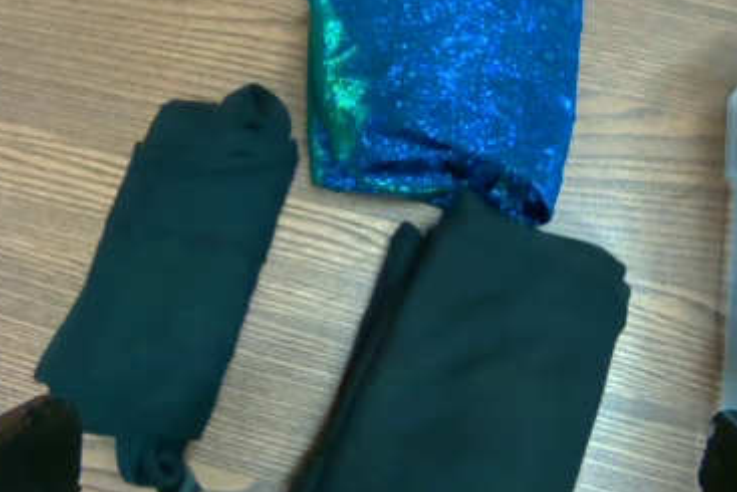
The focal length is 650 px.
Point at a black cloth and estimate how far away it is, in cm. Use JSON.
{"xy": [135, 360], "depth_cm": 34.7}
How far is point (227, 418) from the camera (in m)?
0.367
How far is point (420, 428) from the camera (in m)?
0.322
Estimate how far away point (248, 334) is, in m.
0.381
